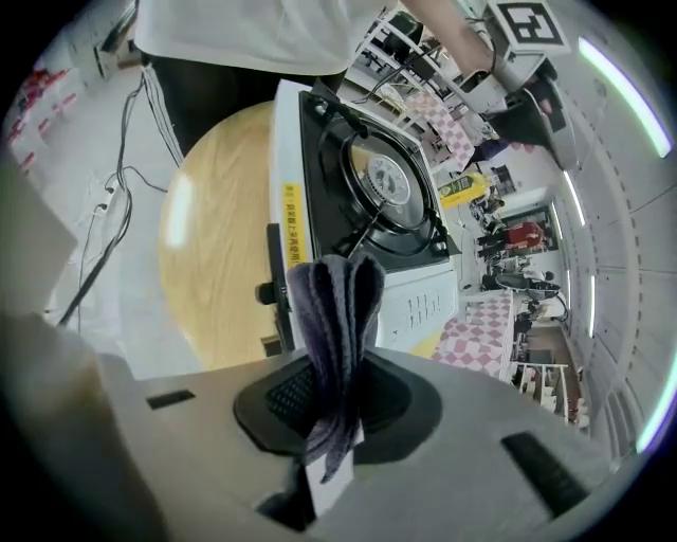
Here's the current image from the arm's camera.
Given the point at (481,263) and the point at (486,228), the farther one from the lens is the point at (486,228).
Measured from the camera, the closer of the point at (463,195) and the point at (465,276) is the point at (463,195).
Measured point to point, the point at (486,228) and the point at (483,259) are 134 centimeters apart.
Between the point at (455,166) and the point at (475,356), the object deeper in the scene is the point at (455,166).
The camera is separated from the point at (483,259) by 293 centimeters.
